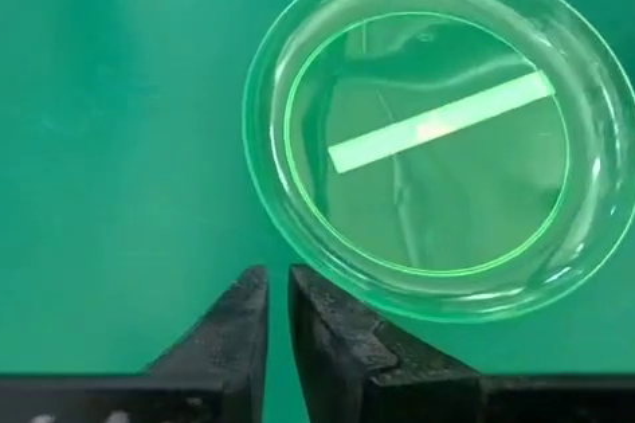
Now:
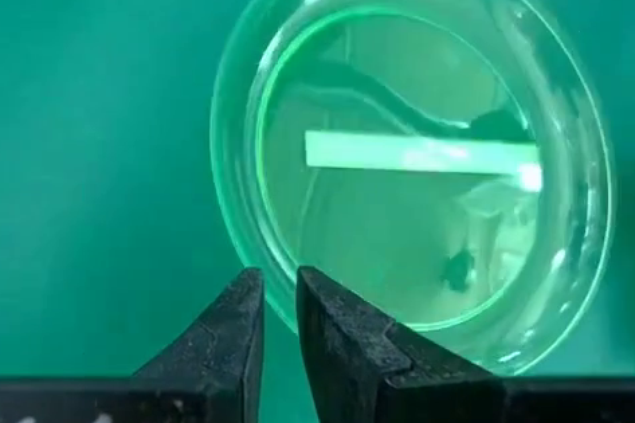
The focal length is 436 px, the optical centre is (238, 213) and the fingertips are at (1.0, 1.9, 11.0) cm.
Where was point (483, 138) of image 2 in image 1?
[484, 88]
